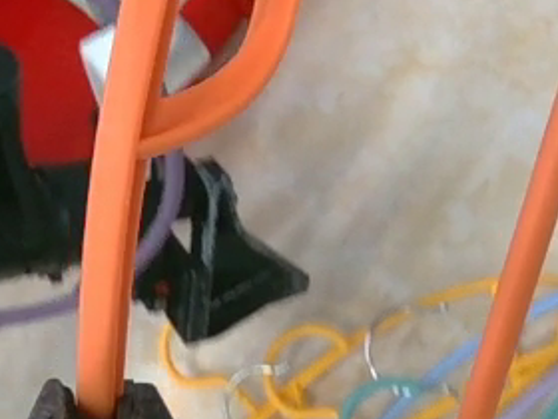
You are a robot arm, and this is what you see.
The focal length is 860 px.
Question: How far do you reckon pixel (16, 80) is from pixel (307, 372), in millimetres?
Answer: 269

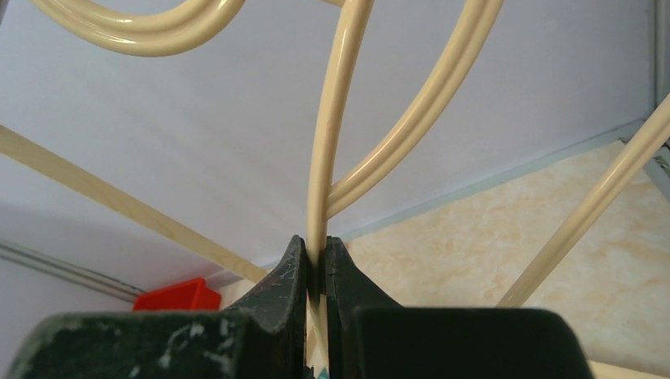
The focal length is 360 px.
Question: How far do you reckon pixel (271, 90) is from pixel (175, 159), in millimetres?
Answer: 229

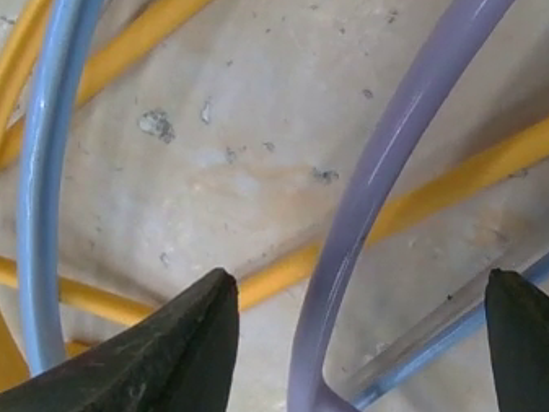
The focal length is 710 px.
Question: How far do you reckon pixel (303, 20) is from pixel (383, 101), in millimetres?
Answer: 24

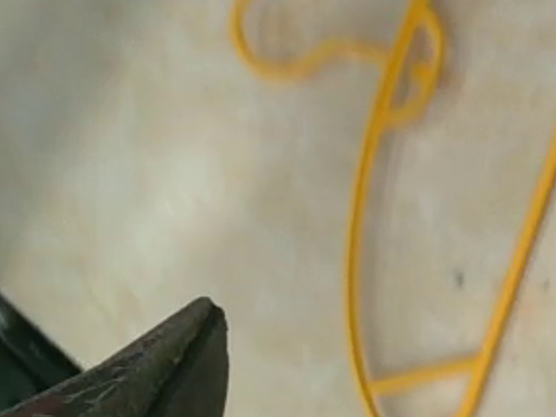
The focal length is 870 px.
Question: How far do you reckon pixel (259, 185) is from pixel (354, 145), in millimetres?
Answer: 56

